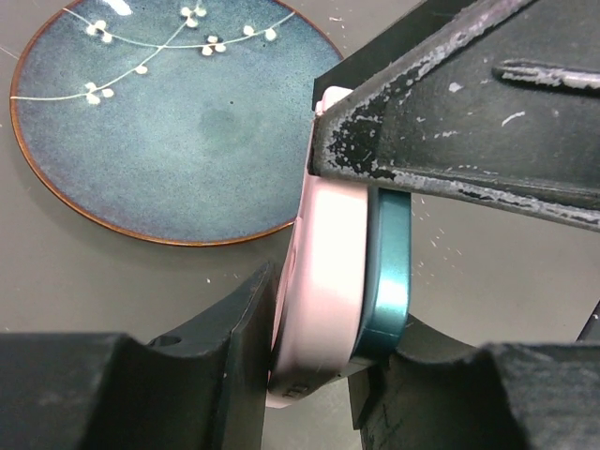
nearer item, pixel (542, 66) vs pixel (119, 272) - Pixel (542, 66)
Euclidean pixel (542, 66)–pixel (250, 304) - 8.2 cm
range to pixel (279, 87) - 26.4 cm
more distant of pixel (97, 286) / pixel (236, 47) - Pixel (236, 47)
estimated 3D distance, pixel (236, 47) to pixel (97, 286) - 19.1 cm
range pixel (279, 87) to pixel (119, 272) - 16.4 cm
